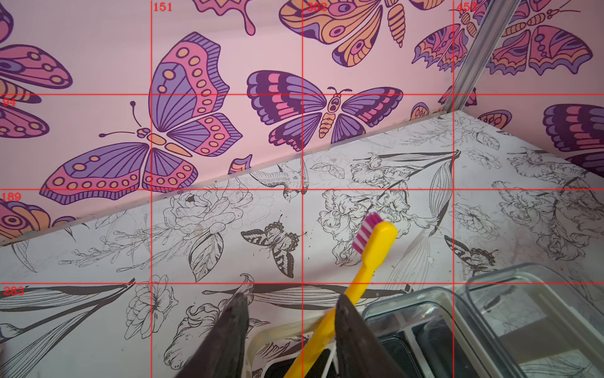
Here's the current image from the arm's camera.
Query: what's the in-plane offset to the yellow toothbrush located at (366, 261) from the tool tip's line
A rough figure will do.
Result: right 37 mm, up 8 mm
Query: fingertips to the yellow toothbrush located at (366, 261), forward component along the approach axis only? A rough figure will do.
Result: 16 mm
